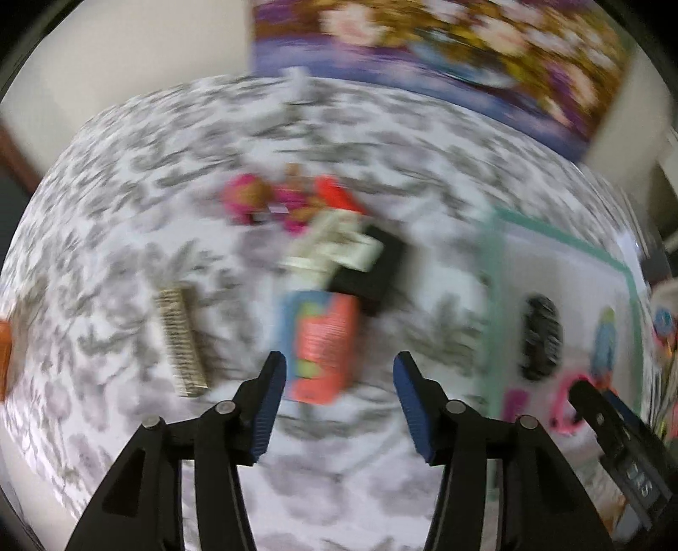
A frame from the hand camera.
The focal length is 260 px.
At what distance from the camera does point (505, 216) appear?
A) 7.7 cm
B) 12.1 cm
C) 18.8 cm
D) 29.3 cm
C

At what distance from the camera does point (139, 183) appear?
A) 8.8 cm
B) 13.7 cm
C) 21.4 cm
C

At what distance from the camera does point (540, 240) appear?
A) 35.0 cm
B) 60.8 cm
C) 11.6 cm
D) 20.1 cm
D

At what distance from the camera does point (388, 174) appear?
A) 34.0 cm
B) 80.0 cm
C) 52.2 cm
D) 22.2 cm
D

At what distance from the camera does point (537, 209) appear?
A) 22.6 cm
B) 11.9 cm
A

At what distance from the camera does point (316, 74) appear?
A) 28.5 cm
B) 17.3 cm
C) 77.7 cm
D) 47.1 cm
A

